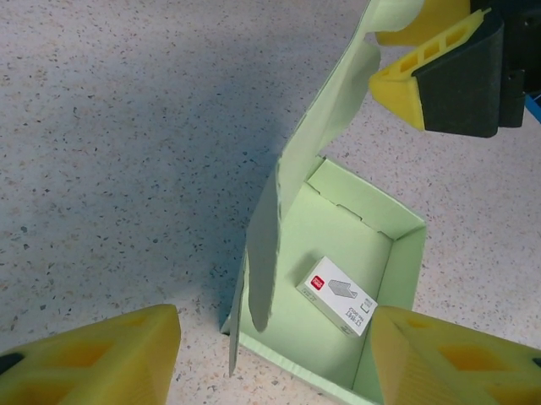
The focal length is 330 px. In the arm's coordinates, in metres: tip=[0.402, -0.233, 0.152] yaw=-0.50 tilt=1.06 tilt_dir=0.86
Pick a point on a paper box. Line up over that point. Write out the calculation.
Paper box: at (316, 211)
Spot straight below the gripper: (198, 364)
Error right in the image ~ 0.087 m
Error up in the image ~ 0.125 m
Image right, in the arm's axes = (cos(yaw), sin(yaw)) = (cos(-0.50), sin(-0.50)) = (0.878, -0.479)
Image up, in the arm's axes = (-sin(yaw), cos(yaw)) = (0.479, 0.878)
Move = error right * image right + error up * image up = 0.087 * (0.878, -0.479) + 0.125 * (0.479, 0.878) = (0.136, 0.068) m
New position = tip + move = (0.402, -0.233) + (0.136, 0.068) = (0.538, -0.165) m
Length of the move = sqrt(0.136**2 + 0.068**2) = 0.152 m
Lined up before the move (within 0.02 m)? 0.152 >= 0.02, so no
